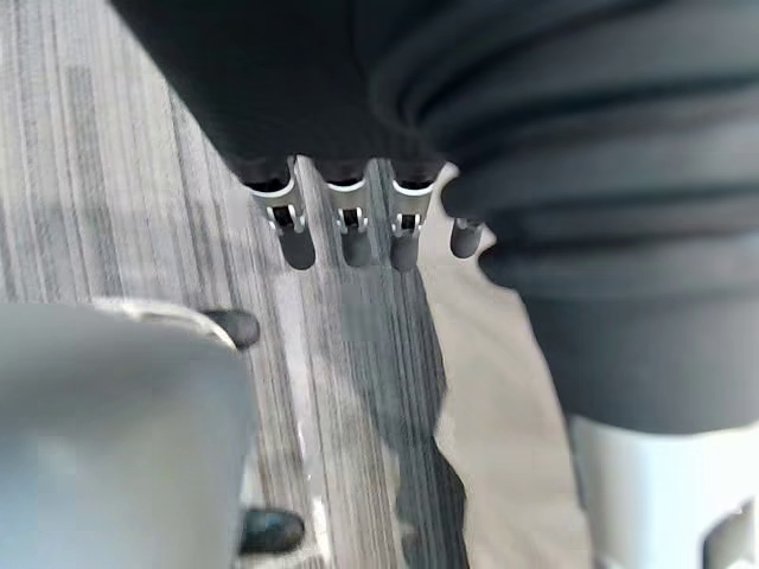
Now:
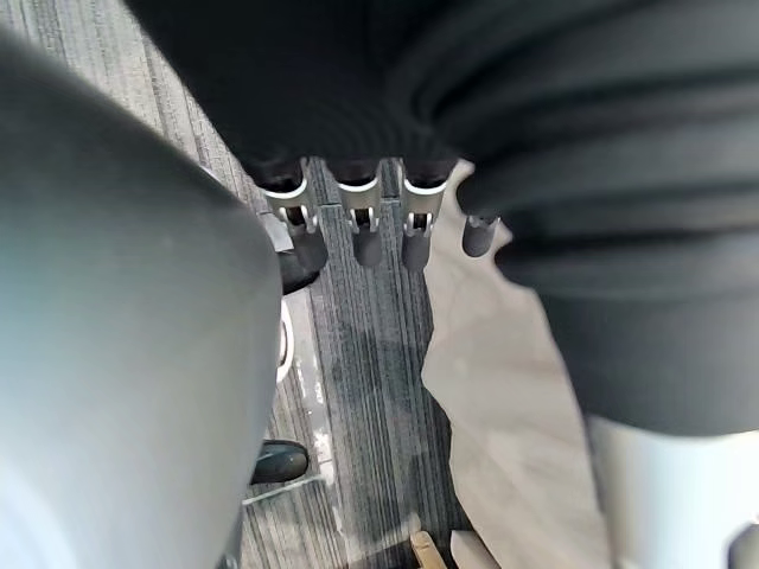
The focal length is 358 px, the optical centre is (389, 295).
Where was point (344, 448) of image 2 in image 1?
[341, 519]
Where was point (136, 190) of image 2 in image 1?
moved
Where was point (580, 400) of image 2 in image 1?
on the gripper
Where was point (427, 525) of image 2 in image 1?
out of view
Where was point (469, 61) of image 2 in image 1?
on the gripper
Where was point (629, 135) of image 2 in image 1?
on the gripper
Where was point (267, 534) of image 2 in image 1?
out of view
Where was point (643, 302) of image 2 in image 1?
on the gripper
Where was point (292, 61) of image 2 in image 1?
on the gripper
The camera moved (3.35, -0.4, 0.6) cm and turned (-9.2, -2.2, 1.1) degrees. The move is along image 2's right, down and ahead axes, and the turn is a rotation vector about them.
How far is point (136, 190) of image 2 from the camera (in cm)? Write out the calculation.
Match in image 1: it moved, so can't triangulate
Estimated depth ≈ 9.4 cm
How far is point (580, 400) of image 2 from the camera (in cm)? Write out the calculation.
Match in image 1: it moves with the camera, so can't triangulate
Estimated depth ≈ 7.2 cm
